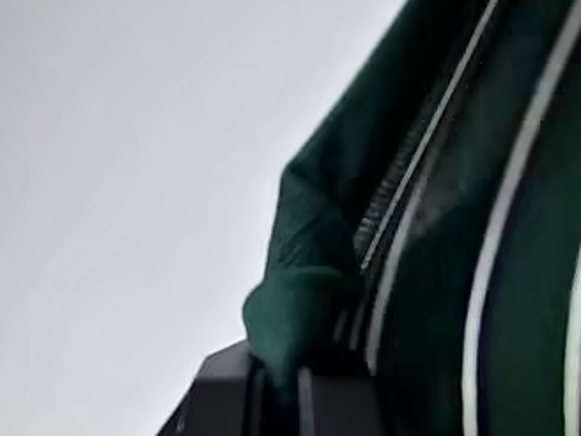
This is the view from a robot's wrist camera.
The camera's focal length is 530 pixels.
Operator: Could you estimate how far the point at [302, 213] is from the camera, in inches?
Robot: I'd estimate 3.4 in.
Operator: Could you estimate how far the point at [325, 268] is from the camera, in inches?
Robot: I'd estimate 3.1 in.
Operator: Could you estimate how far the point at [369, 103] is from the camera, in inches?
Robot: I'd estimate 4.6 in.
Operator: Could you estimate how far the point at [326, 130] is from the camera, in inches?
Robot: I'd estimate 3.8 in.
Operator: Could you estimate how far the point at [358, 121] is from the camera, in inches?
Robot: I'd estimate 3.9 in.
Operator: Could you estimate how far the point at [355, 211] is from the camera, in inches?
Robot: I'd estimate 3.8 in.
